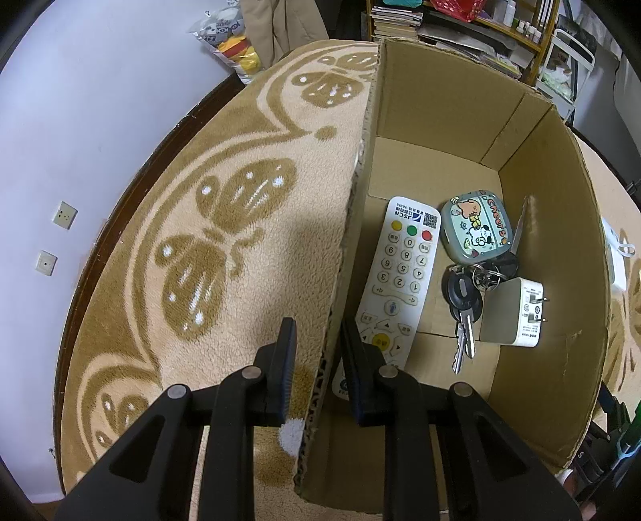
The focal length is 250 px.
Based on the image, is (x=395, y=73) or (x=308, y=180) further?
(x=308, y=180)

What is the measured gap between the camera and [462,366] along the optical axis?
0.511 feet

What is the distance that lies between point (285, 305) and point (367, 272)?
0.223ft

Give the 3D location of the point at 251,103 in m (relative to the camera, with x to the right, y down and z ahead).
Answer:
(-0.094, -0.225, 0.291)

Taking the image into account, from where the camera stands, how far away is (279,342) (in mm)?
95

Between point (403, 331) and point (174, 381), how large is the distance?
203mm

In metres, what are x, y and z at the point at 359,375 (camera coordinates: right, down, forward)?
(0.014, 0.039, 0.078)

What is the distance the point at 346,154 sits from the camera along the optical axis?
228 millimetres

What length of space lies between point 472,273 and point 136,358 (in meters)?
0.329

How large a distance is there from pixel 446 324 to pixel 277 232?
0.518 ft

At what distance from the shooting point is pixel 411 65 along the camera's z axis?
4.90 inches

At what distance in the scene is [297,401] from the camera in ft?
0.545

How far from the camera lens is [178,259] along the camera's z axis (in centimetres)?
22.3

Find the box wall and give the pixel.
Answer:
[353, 225]

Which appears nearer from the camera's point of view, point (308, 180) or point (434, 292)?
point (434, 292)

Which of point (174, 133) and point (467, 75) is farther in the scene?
point (174, 133)

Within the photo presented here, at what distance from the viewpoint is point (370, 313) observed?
15.7 cm

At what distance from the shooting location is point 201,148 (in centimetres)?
27.2
